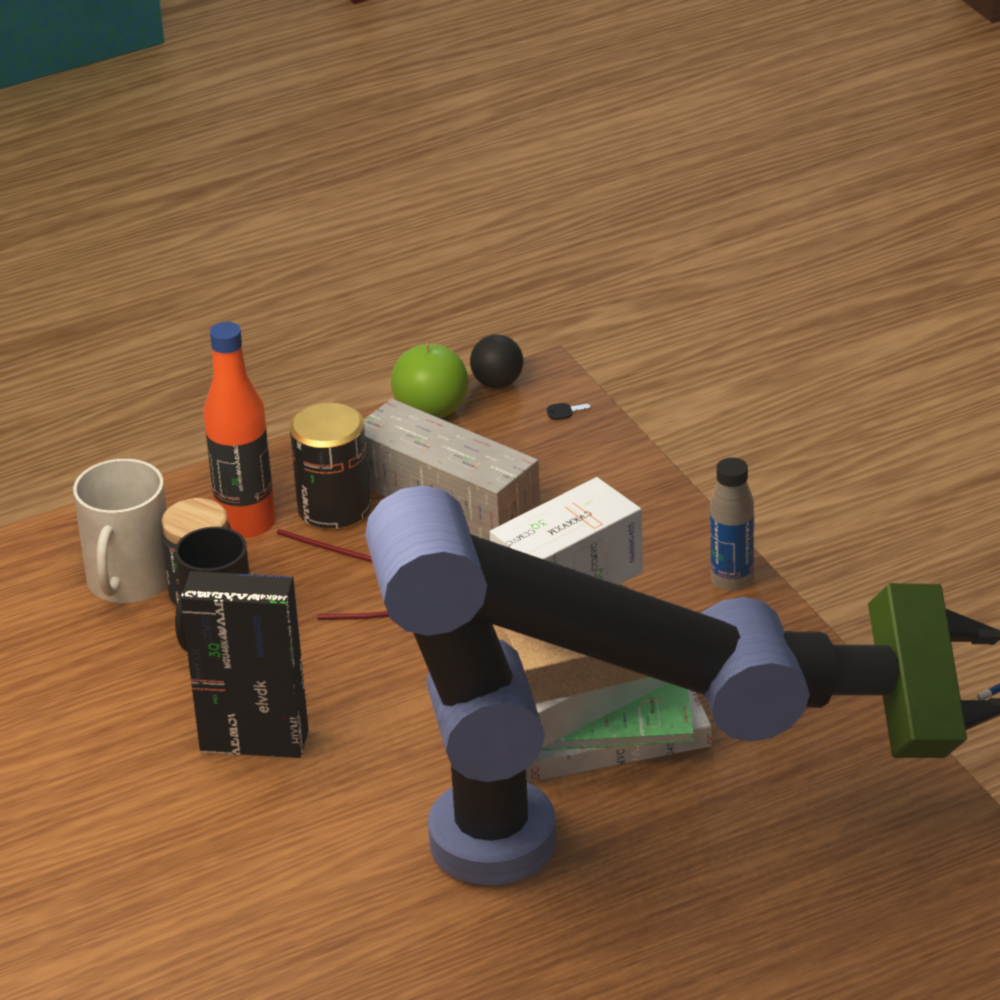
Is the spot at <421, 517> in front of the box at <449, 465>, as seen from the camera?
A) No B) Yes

B)

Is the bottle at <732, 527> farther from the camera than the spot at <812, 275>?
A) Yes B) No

B)

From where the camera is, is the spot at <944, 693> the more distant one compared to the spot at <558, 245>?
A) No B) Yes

A)

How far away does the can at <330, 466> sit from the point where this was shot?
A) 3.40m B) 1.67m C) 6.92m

A)

